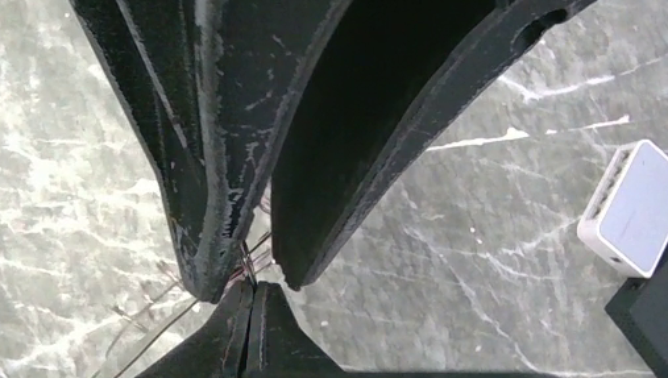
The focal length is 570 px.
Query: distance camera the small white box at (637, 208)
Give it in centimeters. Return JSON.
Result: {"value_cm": 51}
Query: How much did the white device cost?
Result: I can't tell its price from the photo.
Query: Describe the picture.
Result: Scuffed black gripper fingers reach over a grey marbled surface with thin wires near their tips and a small white device off to the right.
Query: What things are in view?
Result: Black gripper fingers, thin wires, a white box-like device, a dark object, a marbled surface
